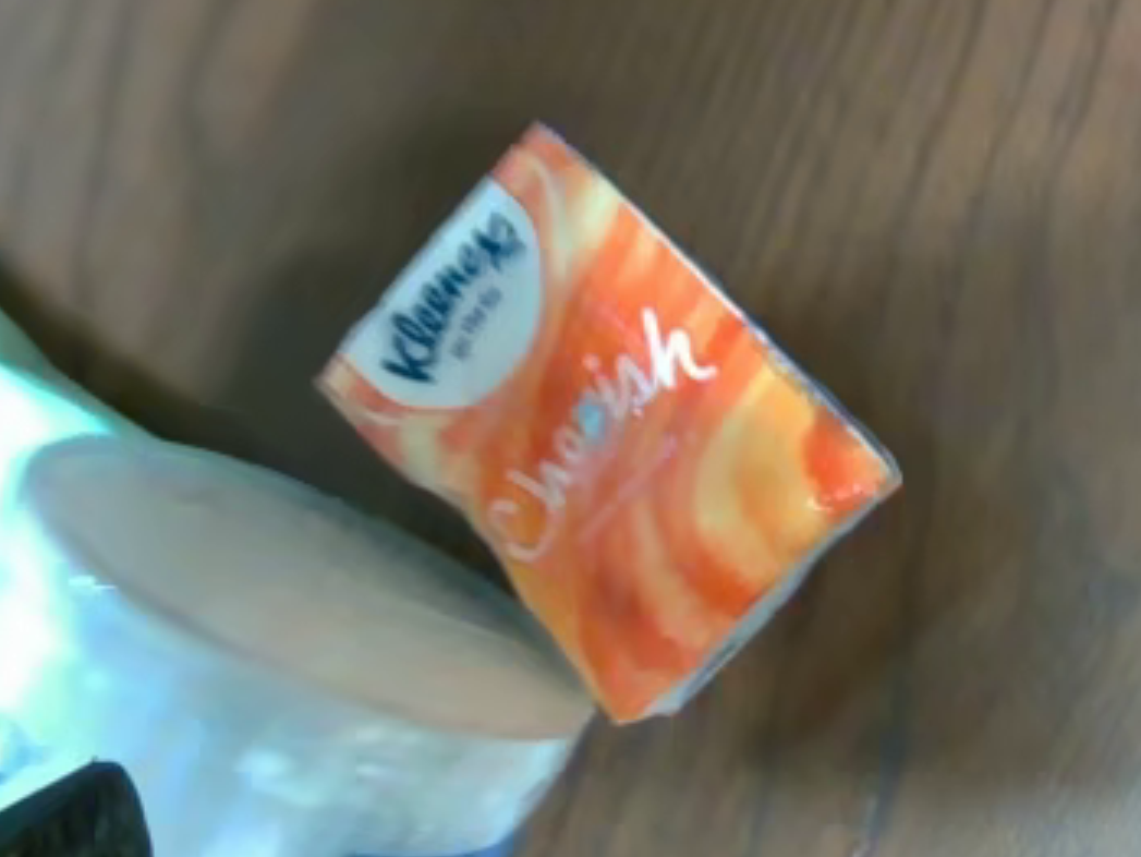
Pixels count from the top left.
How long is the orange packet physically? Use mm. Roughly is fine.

In real life, the orange packet is about 73 millimetres long.

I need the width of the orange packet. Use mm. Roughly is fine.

A grasp on the orange packet requires a jaw opening of about 49 millimetres.

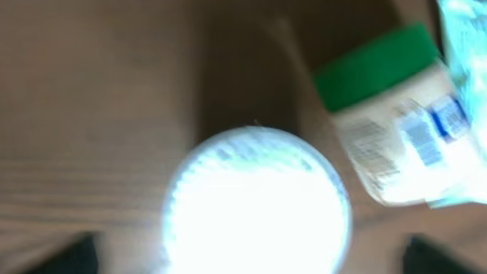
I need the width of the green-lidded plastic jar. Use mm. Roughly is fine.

A grasp on the green-lidded plastic jar requires a jaw opening of about 59 millimetres.

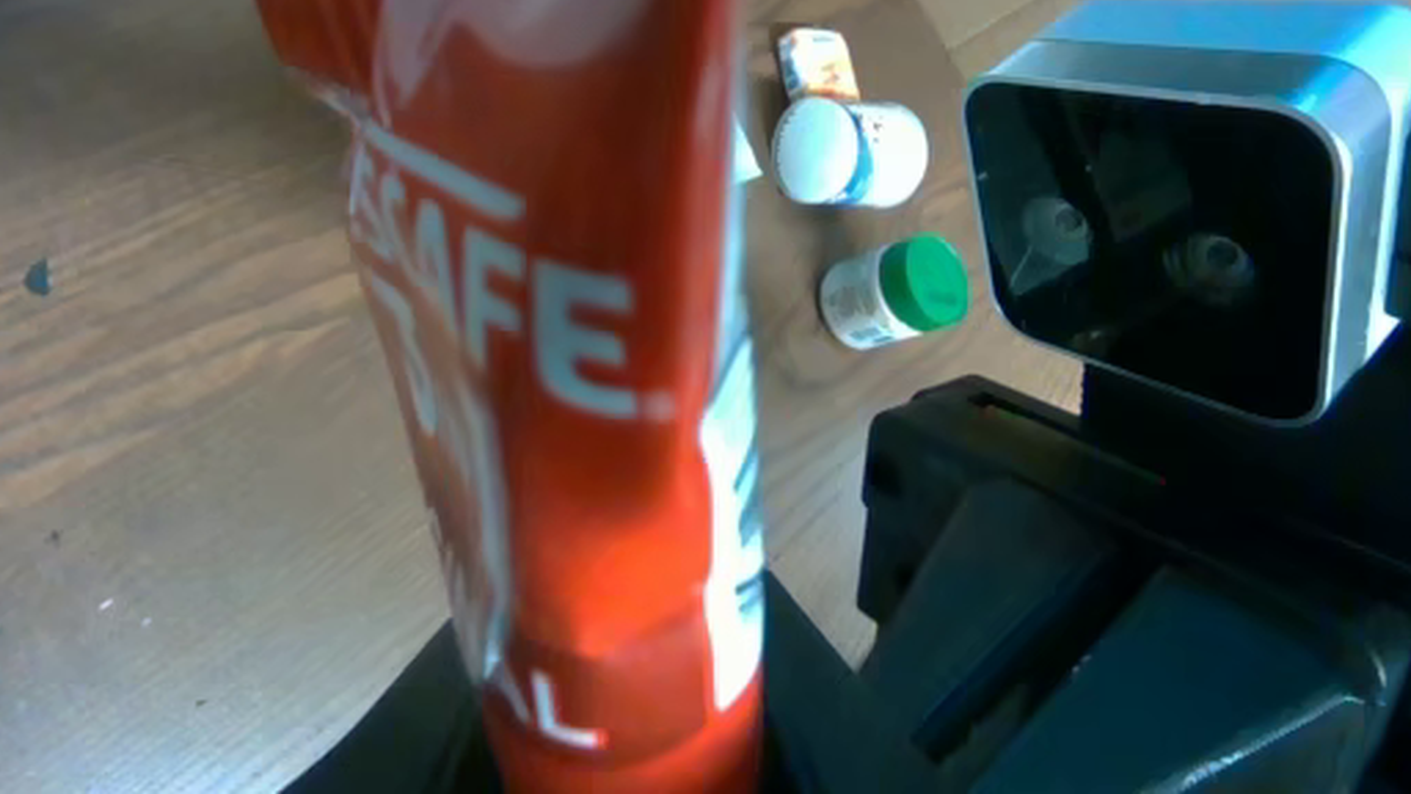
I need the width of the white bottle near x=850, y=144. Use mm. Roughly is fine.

A grasp on the white bottle near x=850, y=144 requires a jaw opening of about 71 millimetres.

